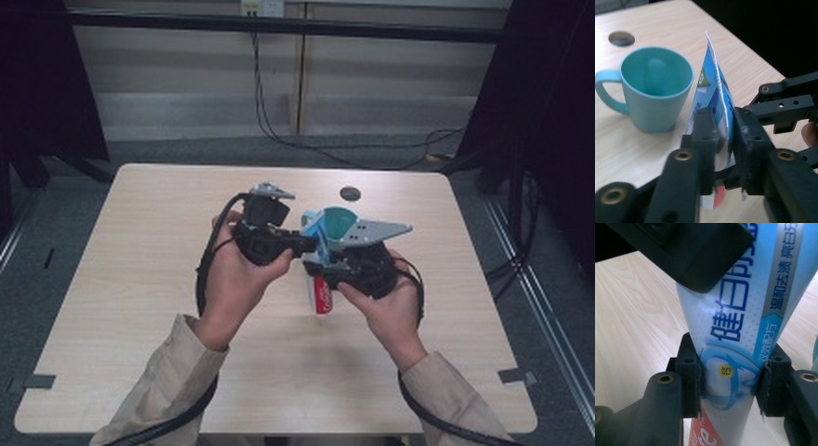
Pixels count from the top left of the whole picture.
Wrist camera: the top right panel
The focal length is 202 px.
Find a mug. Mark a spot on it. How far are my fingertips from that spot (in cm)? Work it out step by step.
Where the fingertips would meet: at (720, 124), depth ≈ 11.4 cm
Mug: at (655, 87), depth ≈ 31.3 cm
Ahead = object depth - fingertip depth = 31.3 - 11.4 = 19.9 cm
Right of the fingertips ≈ -8.4 cm
Down from the fingertips ≈ -4.4 cm
Total distance = sqrt(ahead^2 + right^2 + down^2) = sqrt(19.9^2 + (-8.4)^2 + (-4.4)^2) = 22.0 cm
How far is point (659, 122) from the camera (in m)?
0.276
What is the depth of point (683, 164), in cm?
6.6
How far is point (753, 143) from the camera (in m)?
0.075
